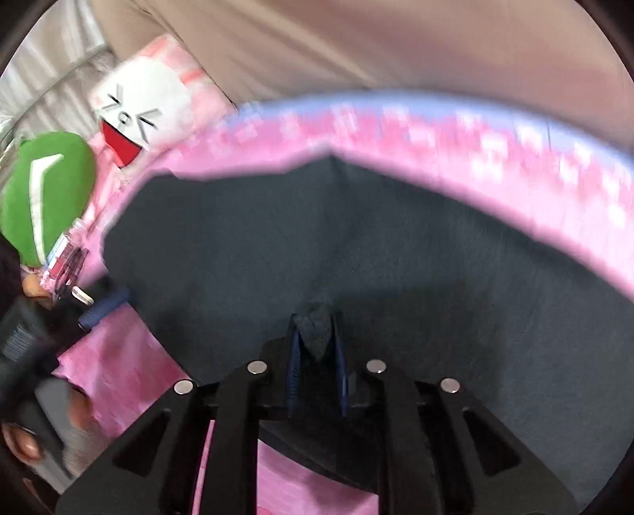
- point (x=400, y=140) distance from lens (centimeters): 23.9
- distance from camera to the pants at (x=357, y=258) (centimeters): 14.6
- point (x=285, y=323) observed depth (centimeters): 13.2
